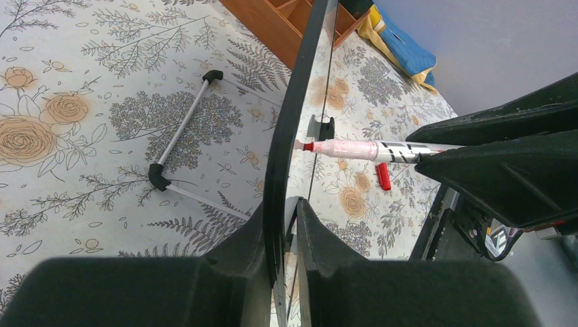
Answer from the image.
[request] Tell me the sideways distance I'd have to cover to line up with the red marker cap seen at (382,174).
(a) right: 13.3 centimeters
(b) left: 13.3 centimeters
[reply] a
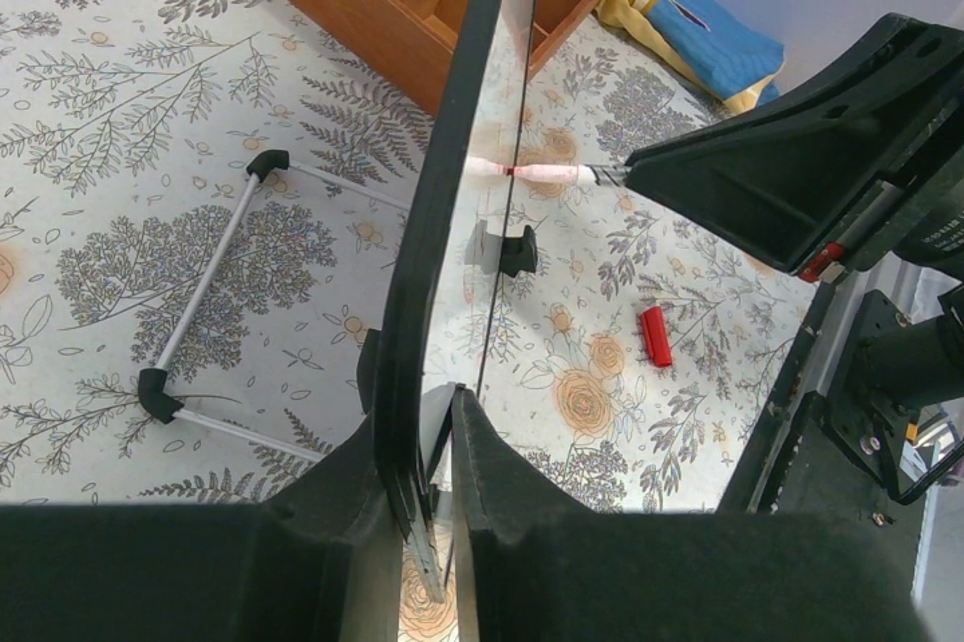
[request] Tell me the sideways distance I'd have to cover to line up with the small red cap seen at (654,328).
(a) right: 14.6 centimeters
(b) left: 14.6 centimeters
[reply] a
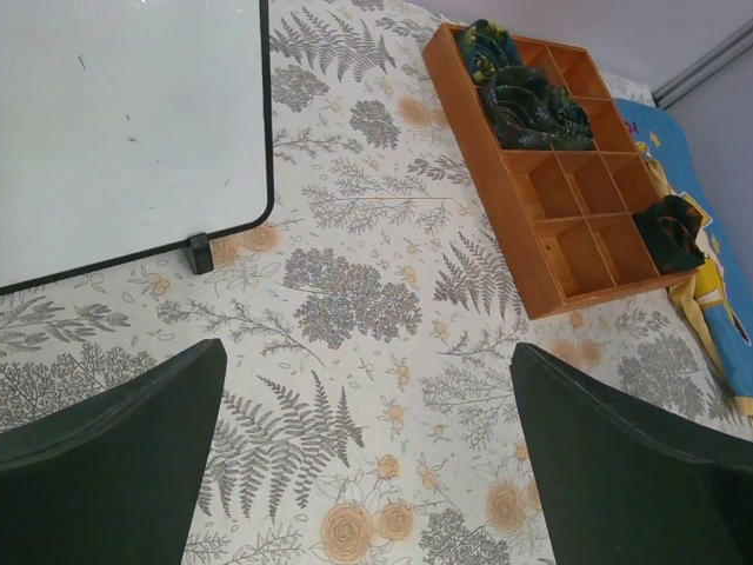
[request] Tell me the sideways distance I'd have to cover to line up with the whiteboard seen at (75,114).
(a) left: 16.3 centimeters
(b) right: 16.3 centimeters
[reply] a
